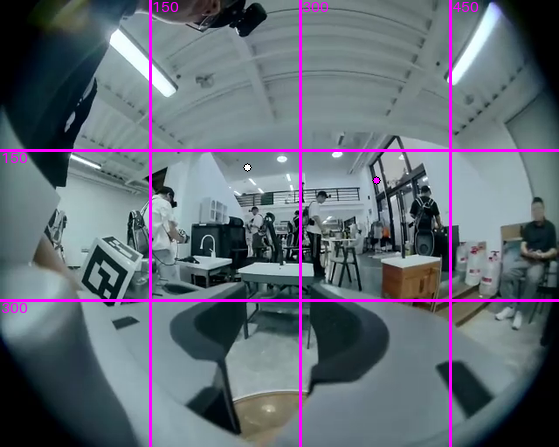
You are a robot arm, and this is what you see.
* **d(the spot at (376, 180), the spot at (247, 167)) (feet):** 23.1
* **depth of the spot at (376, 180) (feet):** 18.2
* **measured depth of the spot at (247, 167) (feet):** 24.2
